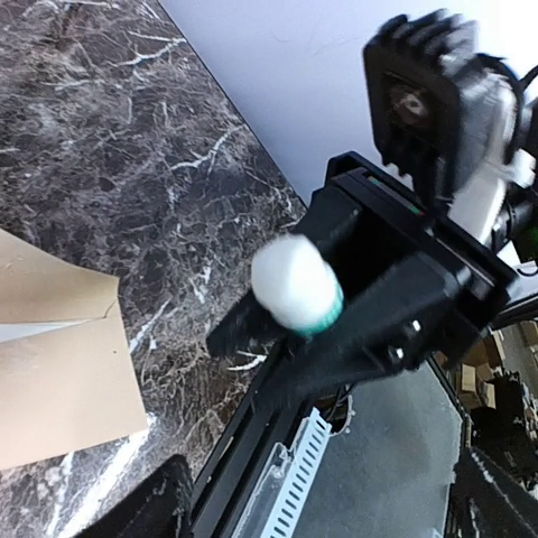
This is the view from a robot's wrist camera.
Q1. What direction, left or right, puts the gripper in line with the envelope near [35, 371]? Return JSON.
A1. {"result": "left"}

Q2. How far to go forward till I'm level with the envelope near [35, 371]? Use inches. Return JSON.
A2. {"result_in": 4}

